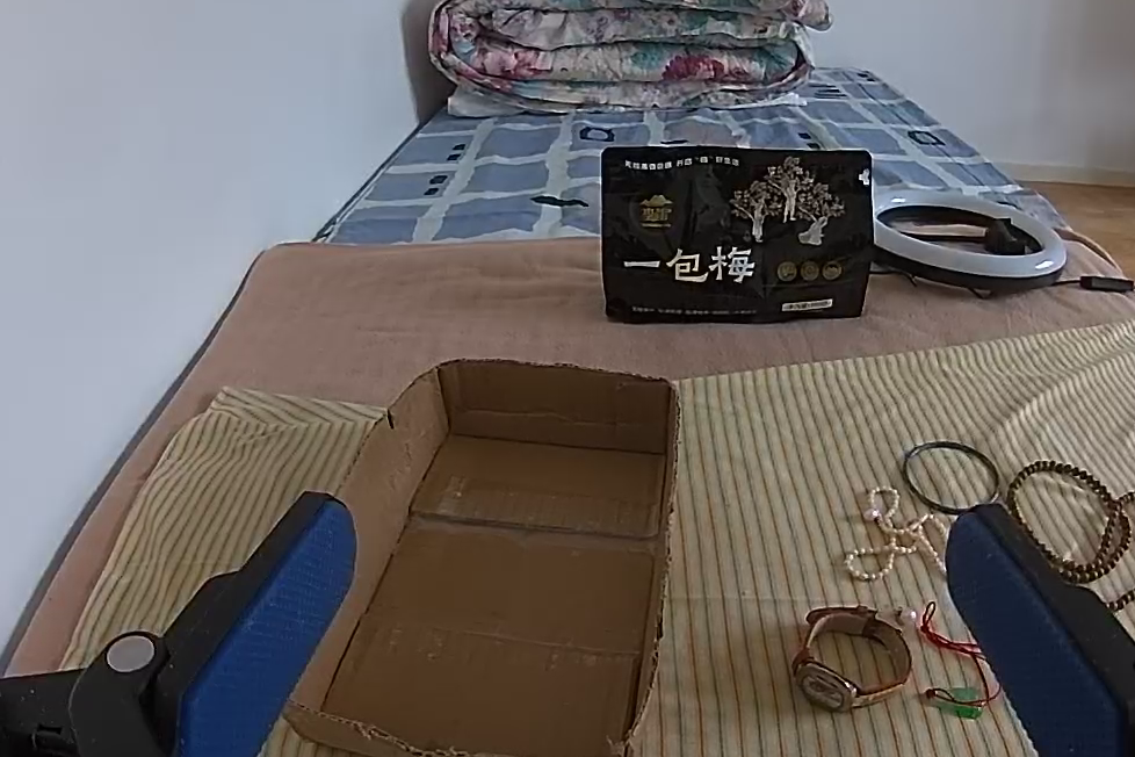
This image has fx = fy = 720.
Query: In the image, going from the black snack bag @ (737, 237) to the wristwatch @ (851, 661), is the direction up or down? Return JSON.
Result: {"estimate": "down"}
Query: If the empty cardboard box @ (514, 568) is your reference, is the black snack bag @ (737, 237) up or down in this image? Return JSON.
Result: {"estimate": "up"}
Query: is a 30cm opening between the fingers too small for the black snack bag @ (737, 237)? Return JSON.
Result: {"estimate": false}
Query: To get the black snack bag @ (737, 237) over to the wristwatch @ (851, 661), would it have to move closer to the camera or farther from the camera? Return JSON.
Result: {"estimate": "closer"}
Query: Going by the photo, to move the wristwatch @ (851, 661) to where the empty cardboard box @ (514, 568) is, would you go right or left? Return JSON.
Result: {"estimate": "left"}
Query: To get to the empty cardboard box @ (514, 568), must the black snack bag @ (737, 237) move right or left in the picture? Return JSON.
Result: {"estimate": "left"}
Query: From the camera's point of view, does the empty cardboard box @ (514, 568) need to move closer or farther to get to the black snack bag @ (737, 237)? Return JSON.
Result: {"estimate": "farther"}
